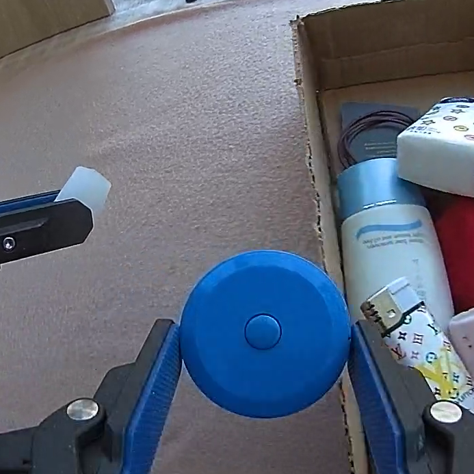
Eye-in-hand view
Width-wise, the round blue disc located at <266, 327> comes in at 4.8 centimeters.
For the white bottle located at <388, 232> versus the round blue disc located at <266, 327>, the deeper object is the white bottle.
